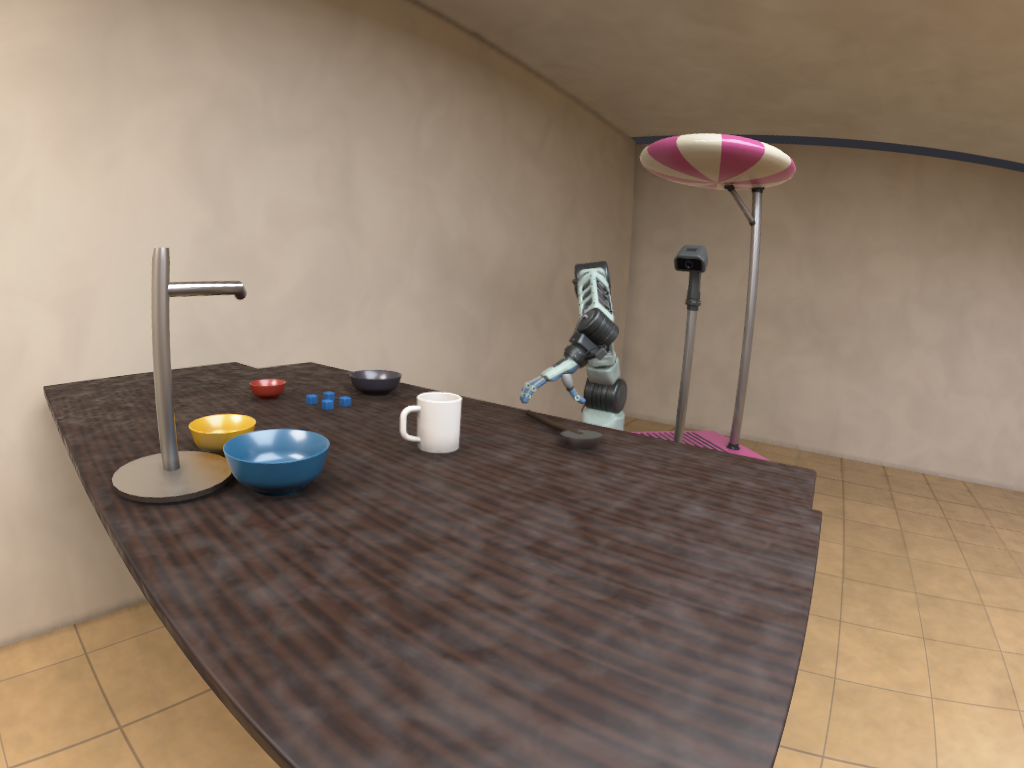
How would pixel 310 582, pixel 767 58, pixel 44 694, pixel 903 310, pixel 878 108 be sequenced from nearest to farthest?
pixel 310 582 → pixel 44 694 → pixel 767 58 → pixel 878 108 → pixel 903 310

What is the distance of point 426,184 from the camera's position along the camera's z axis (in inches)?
96.79

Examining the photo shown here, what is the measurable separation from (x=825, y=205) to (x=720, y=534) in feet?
13.96

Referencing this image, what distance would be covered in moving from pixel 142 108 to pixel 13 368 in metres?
0.95

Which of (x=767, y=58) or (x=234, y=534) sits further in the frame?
(x=767, y=58)

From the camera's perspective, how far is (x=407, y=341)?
8.352 ft

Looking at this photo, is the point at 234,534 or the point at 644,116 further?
the point at 644,116

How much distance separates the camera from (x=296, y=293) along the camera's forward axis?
196.9 cm

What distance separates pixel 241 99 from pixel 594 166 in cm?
294.7

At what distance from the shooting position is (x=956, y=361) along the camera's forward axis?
317.4 cm

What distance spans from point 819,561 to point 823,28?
8.819ft

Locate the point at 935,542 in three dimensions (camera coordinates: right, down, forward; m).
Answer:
(2.497, 0.935, 2.226)

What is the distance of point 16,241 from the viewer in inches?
39.97

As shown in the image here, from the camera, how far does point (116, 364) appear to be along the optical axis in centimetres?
138.5

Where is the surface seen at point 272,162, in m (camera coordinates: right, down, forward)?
(-0.938, -0.868, 1.747)

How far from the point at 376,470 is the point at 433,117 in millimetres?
2210

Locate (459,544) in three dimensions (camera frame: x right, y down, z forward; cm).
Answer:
(-6.1, 18.8, 58.3)

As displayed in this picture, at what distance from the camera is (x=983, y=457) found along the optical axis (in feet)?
10.07

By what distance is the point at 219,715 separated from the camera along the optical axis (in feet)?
3.61

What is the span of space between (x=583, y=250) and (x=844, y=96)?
2293 millimetres

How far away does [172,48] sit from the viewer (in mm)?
1273

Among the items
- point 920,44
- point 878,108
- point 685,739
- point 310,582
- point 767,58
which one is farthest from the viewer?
point 878,108
